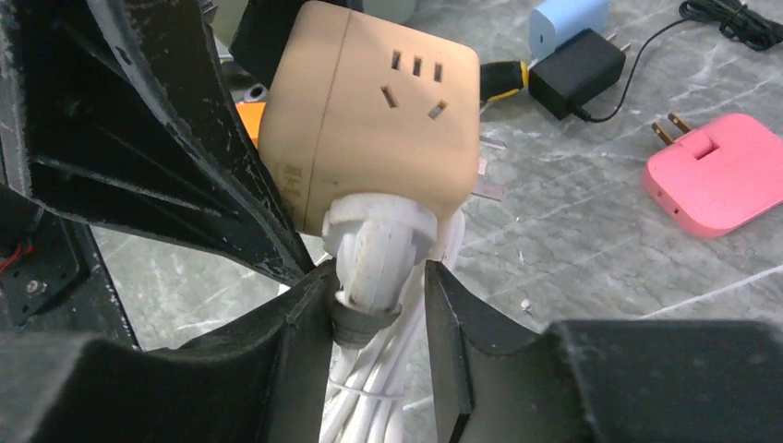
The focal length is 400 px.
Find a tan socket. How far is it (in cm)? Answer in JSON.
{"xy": [370, 120], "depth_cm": 10.3}
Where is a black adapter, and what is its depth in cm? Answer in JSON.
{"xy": [577, 73], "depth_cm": 25.2}
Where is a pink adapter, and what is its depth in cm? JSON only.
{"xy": [713, 175], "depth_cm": 21.7}
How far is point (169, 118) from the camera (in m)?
0.077
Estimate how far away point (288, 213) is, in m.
0.116
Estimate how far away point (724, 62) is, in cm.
25.5
